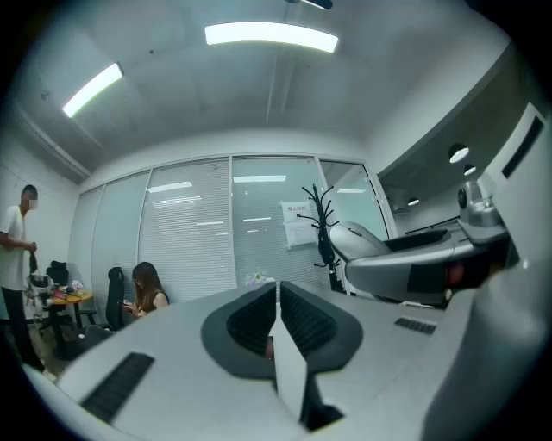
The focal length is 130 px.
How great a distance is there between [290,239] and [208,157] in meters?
1.292

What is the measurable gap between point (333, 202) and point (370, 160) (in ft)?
3.993

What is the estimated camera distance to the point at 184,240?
1.074 meters

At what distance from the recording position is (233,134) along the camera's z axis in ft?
4.828

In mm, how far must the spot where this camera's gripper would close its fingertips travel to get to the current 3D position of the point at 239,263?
1106

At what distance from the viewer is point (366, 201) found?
159.8 centimetres

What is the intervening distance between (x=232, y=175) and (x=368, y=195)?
183.5 cm

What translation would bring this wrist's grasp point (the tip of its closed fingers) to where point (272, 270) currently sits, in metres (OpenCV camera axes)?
(-0.043, 0.402, 1.026)

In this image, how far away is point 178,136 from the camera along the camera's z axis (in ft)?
4.463

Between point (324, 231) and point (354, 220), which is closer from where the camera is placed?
point (324, 231)

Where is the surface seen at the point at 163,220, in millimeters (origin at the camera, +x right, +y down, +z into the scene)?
(-1158, 0, 1085)

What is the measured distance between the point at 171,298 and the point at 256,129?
7.164ft

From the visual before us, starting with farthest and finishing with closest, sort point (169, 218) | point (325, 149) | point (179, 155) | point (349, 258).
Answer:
point (325, 149) → point (179, 155) → point (169, 218) → point (349, 258)

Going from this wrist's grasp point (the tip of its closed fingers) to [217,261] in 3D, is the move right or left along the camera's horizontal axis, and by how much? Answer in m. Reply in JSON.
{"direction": "left", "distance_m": 0.537}

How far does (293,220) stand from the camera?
50.30 inches

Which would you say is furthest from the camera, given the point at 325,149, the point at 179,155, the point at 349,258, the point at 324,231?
the point at 325,149

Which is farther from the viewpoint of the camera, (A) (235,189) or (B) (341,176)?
(B) (341,176)

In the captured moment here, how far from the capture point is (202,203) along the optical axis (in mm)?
1199

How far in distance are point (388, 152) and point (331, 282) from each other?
1983 millimetres

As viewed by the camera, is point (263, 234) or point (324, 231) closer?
point (324, 231)

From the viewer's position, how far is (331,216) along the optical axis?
1.366 m

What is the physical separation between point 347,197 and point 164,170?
7.600 ft

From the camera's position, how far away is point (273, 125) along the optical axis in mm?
1614

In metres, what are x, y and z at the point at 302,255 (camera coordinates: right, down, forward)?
(0.244, 0.340, 1.209)

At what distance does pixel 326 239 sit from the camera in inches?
39.06

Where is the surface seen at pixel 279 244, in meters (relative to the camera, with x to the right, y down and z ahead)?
(0.029, 0.228, 1.208)

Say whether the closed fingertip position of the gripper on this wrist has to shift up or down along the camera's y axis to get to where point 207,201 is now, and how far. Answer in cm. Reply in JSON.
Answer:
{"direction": "up", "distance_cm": 24.5}
